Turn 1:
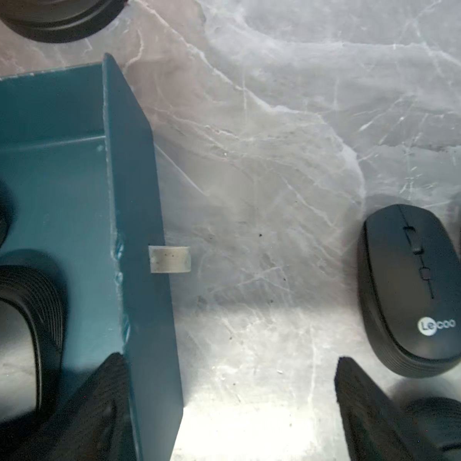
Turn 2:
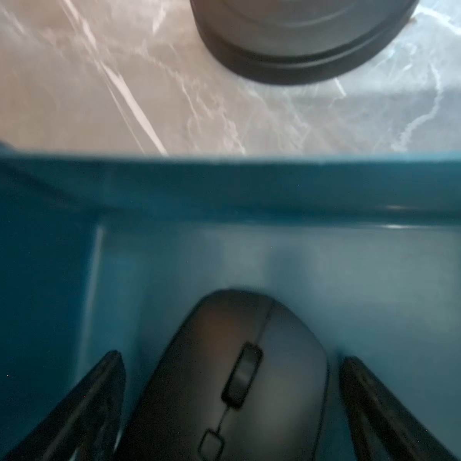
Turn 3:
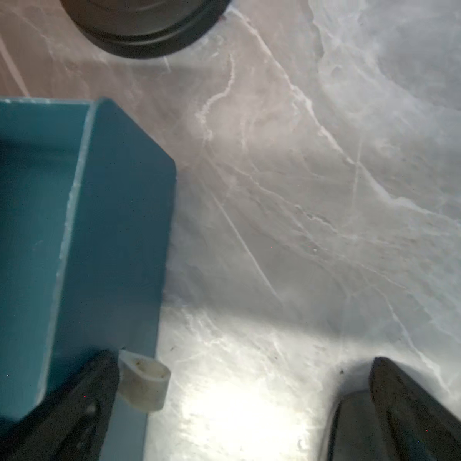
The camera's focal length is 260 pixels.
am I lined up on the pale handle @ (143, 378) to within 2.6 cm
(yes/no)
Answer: no
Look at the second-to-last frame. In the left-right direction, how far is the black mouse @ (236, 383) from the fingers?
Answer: left by 0.3 cm
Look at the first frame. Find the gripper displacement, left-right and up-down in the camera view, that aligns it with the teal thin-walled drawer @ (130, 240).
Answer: left by 5.3 cm; up by 2.9 cm
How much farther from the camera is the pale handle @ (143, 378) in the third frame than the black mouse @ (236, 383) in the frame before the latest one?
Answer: 2.0 cm
